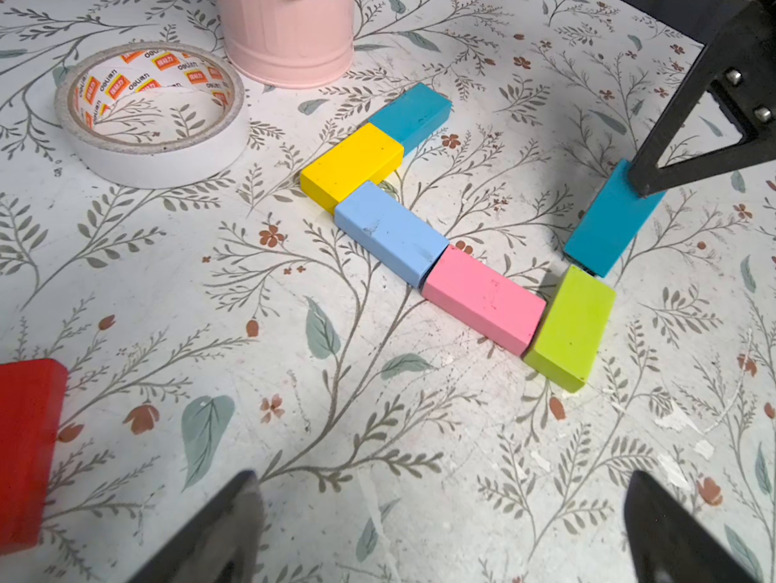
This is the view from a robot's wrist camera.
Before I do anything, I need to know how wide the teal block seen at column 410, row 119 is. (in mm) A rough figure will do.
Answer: 34 mm.
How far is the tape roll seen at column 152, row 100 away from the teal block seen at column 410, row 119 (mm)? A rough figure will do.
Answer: 163 mm.
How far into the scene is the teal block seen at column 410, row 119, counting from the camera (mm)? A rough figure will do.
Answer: 292 mm.
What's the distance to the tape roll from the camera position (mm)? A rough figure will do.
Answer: 273 mm.
